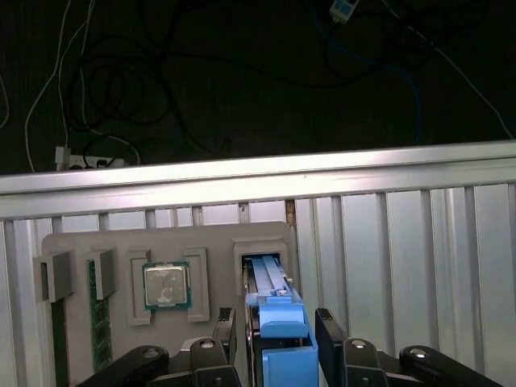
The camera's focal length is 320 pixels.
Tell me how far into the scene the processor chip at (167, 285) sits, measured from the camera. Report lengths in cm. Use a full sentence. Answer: The processor chip at (167, 285) is at a depth of 25.1 cm.
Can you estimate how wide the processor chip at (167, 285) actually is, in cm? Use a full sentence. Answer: The real width of the processor chip at (167, 285) is roughly 3.6 cm.
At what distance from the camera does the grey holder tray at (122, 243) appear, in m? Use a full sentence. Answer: The z-distance from the camera to the grey holder tray at (122, 243) is 0.262 m.
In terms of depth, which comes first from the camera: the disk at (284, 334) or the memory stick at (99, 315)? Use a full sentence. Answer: Of the disk at (284, 334) and the memory stick at (99, 315), the lower depth value goes to the disk.
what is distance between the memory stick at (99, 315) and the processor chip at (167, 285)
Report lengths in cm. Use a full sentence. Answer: The actual distance between the memory stick at (99, 315) and the processor chip at (167, 285) is close to 5.7 cm.
